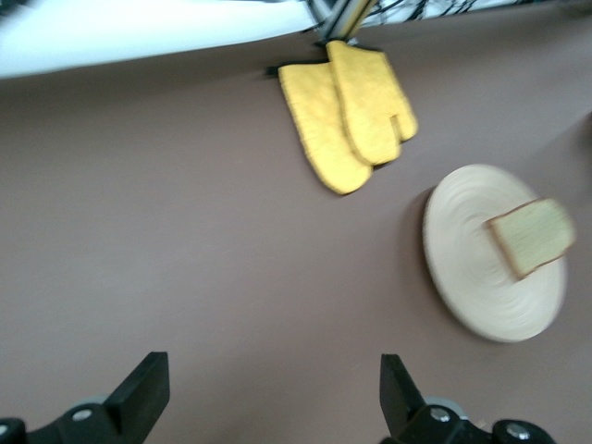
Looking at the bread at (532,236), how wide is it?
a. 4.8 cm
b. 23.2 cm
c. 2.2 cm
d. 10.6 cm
d. 10.6 cm
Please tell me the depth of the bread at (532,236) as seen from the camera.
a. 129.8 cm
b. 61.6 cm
b. 61.6 cm
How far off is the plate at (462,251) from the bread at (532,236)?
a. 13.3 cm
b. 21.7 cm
a. 13.3 cm
